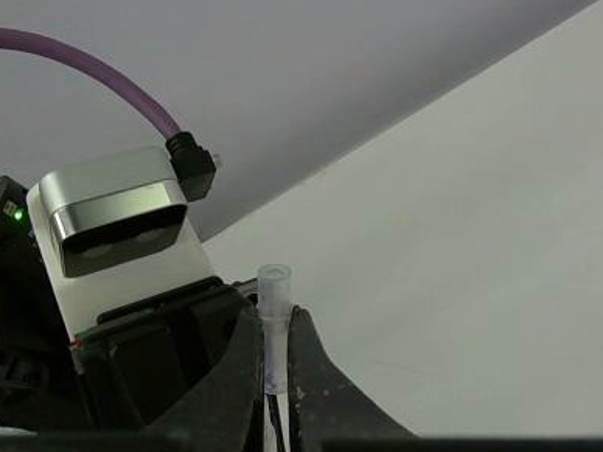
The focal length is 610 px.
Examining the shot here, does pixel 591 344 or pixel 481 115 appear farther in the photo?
pixel 481 115

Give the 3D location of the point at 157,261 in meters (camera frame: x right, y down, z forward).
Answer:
(-0.053, 0.013, 0.225)

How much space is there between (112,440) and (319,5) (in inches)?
25.96

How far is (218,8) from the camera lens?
1.995ft

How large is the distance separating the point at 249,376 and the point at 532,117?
1.944ft

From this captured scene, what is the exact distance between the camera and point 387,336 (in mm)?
524

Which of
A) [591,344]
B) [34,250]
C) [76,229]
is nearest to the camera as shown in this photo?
[76,229]

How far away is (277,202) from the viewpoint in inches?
27.25

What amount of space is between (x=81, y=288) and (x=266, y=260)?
16.86 inches

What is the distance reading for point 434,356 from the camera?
1.624 ft

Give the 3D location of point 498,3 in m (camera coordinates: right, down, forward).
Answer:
(0.232, -0.262, 0.726)

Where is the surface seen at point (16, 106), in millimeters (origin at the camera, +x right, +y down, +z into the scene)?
(-280, -118, 591)

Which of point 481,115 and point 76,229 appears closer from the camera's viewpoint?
point 76,229

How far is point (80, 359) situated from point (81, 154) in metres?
0.482

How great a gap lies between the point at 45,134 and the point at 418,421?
0.455 metres

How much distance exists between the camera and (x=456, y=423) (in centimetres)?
45.3

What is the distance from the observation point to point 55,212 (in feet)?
0.593

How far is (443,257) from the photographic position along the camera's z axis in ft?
1.817

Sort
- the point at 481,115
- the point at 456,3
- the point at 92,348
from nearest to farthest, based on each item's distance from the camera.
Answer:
the point at 92,348 < the point at 481,115 < the point at 456,3

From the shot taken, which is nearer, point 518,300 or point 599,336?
point 599,336

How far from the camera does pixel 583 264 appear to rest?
496 millimetres

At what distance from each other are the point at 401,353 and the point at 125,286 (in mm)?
334

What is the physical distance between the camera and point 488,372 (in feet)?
1.540
